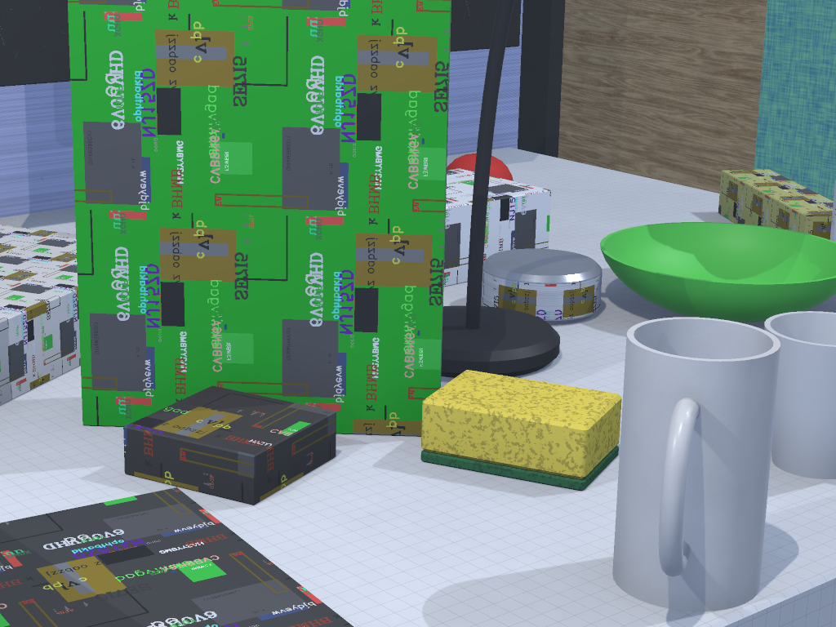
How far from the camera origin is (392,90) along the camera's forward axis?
87.3 cm

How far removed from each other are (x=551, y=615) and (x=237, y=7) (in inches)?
14.08

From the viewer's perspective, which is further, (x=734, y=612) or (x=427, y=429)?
(x=427, y=429)

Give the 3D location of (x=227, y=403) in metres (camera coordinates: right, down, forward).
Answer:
(-0.102, 0.048, 0.892)

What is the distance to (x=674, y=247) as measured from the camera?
4.143ft

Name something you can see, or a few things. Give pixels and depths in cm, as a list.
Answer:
- can (543, 284): 113.2 cm

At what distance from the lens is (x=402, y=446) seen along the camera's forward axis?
0.911 meters

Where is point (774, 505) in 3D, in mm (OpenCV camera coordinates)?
(180, 97, 842)

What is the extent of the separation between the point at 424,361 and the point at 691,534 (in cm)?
23.9

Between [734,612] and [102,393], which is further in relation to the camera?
[102,393]

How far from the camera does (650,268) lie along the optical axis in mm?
1240

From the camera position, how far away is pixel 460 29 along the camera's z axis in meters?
1.520

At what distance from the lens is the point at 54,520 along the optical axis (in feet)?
2.495

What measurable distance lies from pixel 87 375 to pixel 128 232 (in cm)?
8.6

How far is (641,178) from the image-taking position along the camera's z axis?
1645mm

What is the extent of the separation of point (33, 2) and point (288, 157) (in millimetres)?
460

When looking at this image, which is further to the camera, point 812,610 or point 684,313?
point 684,313

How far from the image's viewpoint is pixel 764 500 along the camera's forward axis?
72.9 cm
